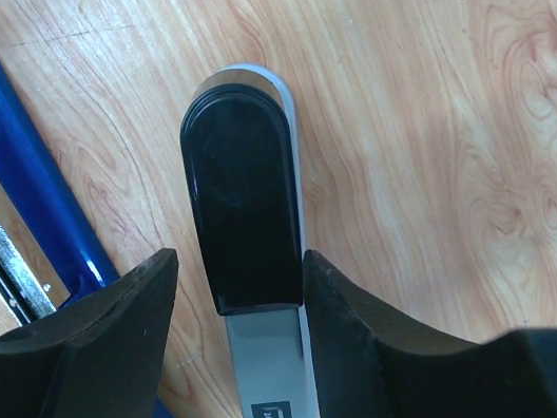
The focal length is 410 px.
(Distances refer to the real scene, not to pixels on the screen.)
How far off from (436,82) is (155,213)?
11.9 centimetres

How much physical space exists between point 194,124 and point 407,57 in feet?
0.31

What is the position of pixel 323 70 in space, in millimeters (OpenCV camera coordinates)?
(16, -51, 152)

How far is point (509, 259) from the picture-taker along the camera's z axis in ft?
0.58

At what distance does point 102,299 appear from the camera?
0.10 meters

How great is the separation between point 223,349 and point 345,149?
100 millimetres

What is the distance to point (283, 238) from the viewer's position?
0.11 metres

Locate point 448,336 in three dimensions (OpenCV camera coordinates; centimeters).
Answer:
(3.1, 2.3, 7.7)

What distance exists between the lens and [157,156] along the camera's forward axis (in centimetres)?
15.7

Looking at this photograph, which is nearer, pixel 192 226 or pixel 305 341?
pixel 305 341

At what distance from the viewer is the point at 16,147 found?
14.5 cm

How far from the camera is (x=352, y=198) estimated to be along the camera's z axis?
16.5 cm

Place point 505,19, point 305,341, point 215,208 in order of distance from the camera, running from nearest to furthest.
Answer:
point 215,208 → point 305,341 → point 505,19

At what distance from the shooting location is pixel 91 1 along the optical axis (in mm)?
142

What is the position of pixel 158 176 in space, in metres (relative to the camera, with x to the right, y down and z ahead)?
(-0.047, -0.013, 0.159)

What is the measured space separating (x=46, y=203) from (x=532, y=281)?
0.20 meters

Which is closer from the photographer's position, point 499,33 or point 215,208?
point 215,208

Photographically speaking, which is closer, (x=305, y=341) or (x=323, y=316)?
(x=323, y=316)

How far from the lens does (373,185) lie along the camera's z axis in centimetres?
16.4

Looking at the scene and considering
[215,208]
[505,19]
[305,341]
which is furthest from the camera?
[505,19]

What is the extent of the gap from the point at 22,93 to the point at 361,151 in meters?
0.13

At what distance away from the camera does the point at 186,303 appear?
6.80 inches

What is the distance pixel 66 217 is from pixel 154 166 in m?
0.04
